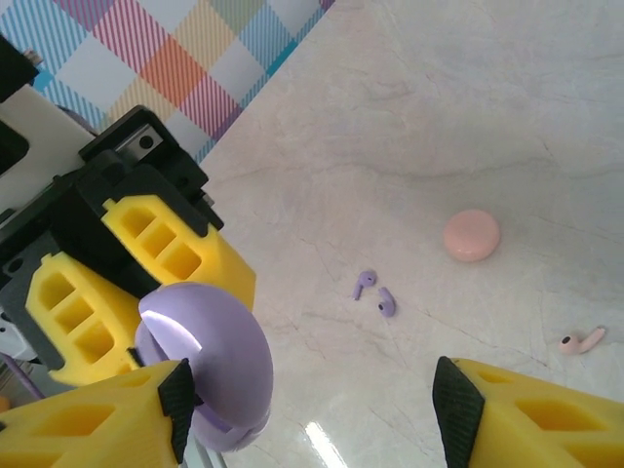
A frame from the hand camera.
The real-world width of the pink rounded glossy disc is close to 46 millimeters.
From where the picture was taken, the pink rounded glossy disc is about 342 millimeters away.
